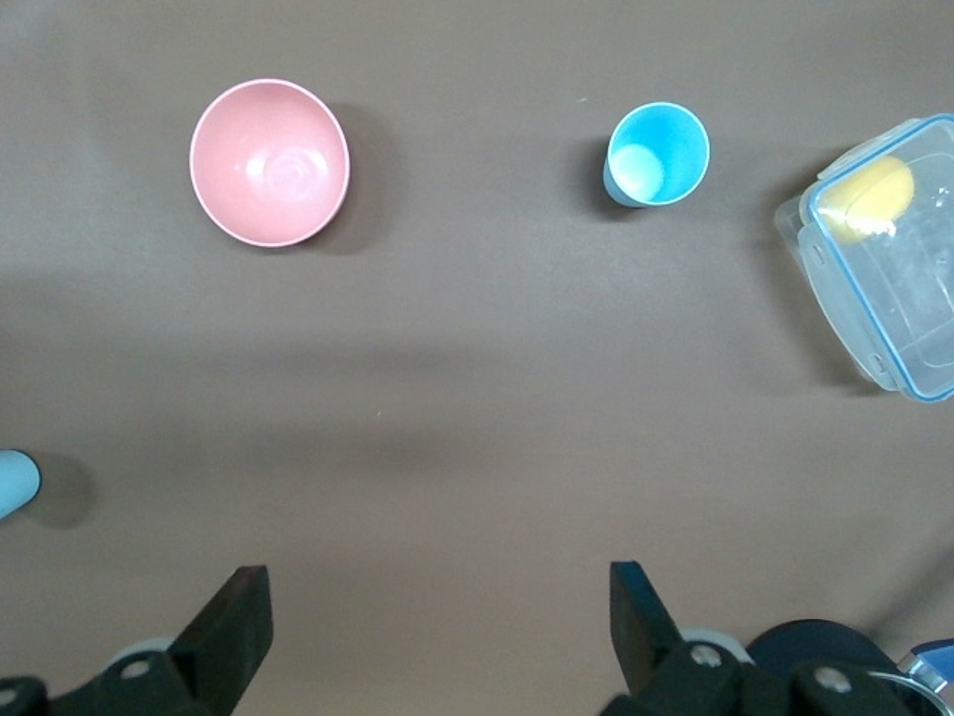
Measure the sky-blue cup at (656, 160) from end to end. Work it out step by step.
Physical size ~ 8.7 cm
Edges: (656, 103), (656, 206)
Size in the image = 206 - 103 = 103 px
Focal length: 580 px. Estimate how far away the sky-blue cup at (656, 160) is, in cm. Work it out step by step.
Depth = focal length * physical size / size in the image = 580 * 8.7 / 103 = 49.0 cm
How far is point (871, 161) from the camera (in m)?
0.44
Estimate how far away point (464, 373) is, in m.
0.54
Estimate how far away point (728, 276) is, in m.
0.52
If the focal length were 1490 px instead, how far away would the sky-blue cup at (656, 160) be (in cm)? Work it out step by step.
Depth = focal length * physical size / size in the image = 1490 * 8.7 / 103 = 125.9 cm
